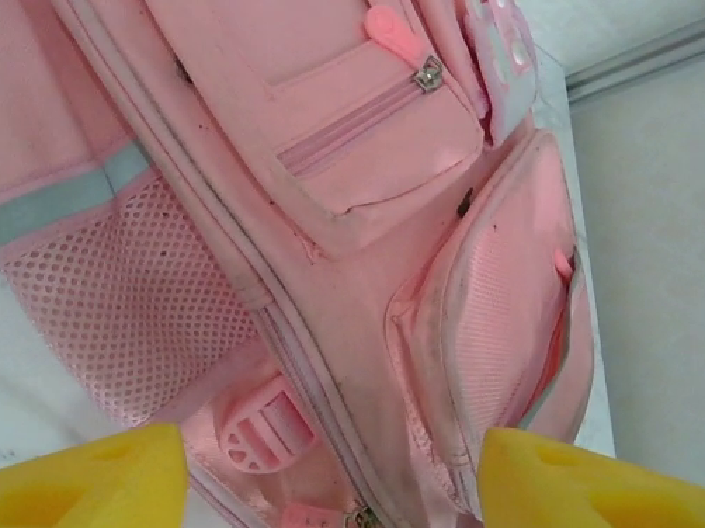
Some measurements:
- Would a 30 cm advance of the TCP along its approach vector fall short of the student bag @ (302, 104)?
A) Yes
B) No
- B
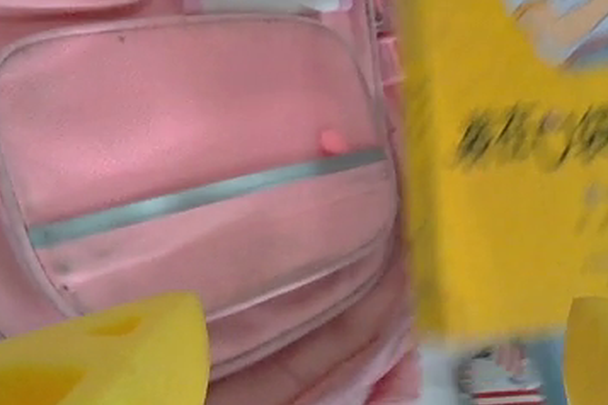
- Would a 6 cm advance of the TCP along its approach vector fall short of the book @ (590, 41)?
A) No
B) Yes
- B
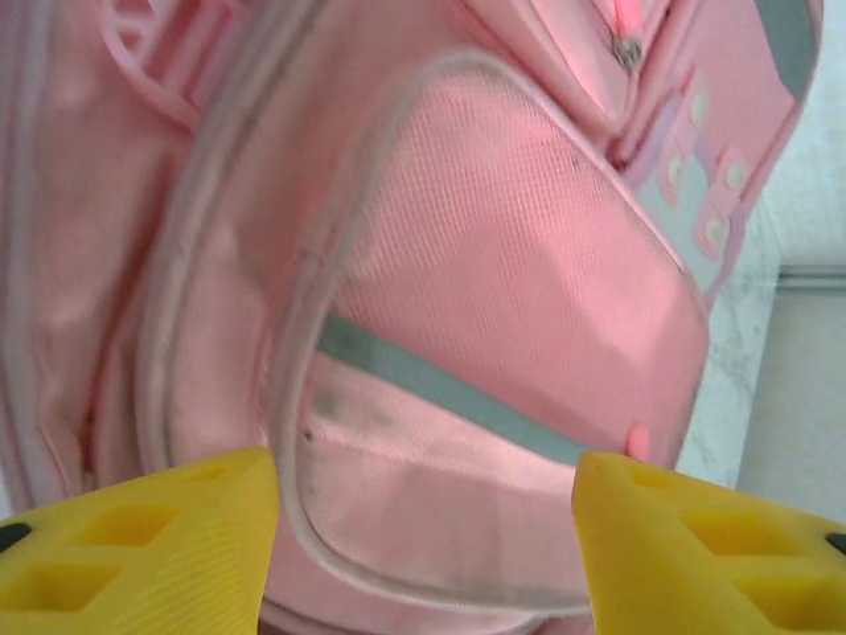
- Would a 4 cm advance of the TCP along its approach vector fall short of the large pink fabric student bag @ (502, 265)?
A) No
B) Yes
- B
